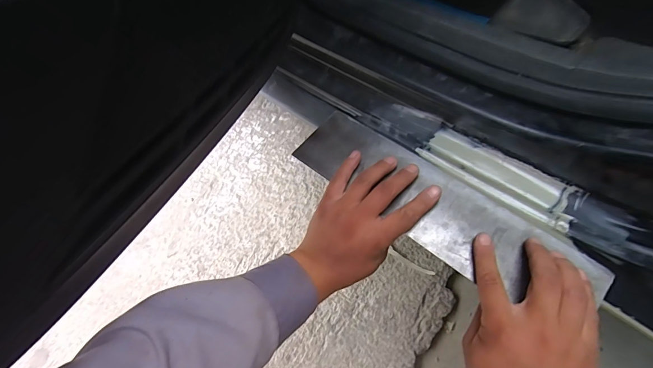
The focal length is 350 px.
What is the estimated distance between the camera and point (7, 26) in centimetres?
11.4

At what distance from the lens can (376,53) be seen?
0.435 meters

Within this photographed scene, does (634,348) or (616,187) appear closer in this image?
(616,187)

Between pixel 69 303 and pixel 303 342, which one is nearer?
pixel 69 303

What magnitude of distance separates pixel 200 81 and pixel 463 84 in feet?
0.943

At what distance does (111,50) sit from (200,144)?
10.7 centimetres

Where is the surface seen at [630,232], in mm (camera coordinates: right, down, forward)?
(270, 43, 306)

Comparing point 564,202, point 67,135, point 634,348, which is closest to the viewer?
point 67,135

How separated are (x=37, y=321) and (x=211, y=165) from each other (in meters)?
0.615

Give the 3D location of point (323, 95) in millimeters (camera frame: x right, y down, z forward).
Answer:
(-4, -120, 469)

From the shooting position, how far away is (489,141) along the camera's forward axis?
0.376 metres

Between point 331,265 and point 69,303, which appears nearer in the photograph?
point 69,303

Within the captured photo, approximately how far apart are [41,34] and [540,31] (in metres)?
0.465

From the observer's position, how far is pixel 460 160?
1.263 feet

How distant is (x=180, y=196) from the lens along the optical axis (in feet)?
2.457

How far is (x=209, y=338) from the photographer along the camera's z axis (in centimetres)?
27.0

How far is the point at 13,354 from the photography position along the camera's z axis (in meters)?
0.183

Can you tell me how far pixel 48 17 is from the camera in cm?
12.4

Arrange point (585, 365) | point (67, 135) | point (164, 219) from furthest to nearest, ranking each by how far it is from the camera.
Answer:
1. point (164, 219)
2. point (585, 365)
3. point (67, 135)

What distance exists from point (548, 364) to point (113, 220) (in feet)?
1.060

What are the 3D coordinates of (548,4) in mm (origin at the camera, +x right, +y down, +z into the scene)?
(273, -221, 424)

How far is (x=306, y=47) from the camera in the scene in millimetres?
473

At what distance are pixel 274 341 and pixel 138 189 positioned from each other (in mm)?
185
